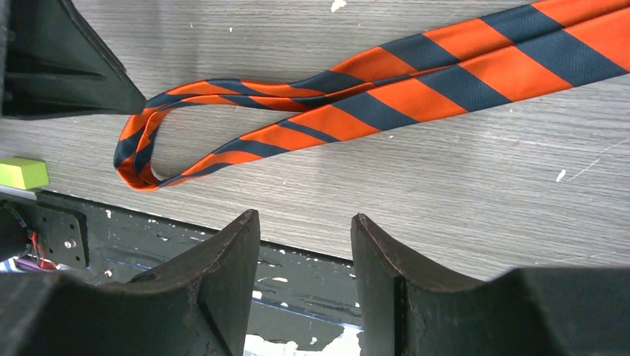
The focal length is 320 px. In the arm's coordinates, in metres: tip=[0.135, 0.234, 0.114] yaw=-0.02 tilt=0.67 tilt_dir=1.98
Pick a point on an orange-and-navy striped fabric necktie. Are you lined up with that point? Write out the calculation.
Orange-and-navy striped fabric necktie: pixel (545, 47)
Where the gripper would land, going straight down: (349, 170)
Offset right in the picture ≈ 0.111 m
Offset up in the picture ≈ 0.082 m
Picture right, in the arm's axes = (cos(yaw), sin(yaw)) = (cos(-0.02), sin(-0.02)) = (1.000, -0.020)
Picture up, in the arm's axes = (-sin(yaw), cos(yaw)) = (0.020, 1.000)
Move = offset right × picture right + offset up × picture up = 0.111 × (1.000, -0.020) + 0.082 × (0.020, 1.000) = (0.113, 0.080) m
Target = tip + move = (0.135, 0.234) + (0.113, 0.080) = (0.248, 0.314) m
Length of the move = √(0.113² + 0.080²) = 0.138 m
Lined up (within 0.02 m)? 0.138 ≥ 0.02, so no
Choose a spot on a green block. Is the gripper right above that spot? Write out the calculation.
Green block: pixel (22, 172)
Where the gripper would land, going straight down: (349, 170)
Offset right in the picture ≈ -0.330 m
Offset up in the picture ≈ -0.022 m
Picture right, in the arm's axes = (cos(yaw), sin(yaw)) = (cos(-0.02), sin(-0.02)) = (1.000, -0.020)
Picture up, in the arm's axes = (-sin(yaw), cos(yaw)) = (0.020, 1.000)
Move = offset right × picture right + offset up × picture up = -0.330 × (1.000, -0.020) + (-0.022) × (0.020, 1.000) = (-0.330, -0.015) m
Target = tip + move = (0.135, 0.234) + (-0.330, -0.015) = (-0.195, 0.219) m
Length of the move = √((-0.330)² + (-0.015)²) = 0.330 m
Lined up (within 0.02 m)? 0.330 ≥ 0.02, so no
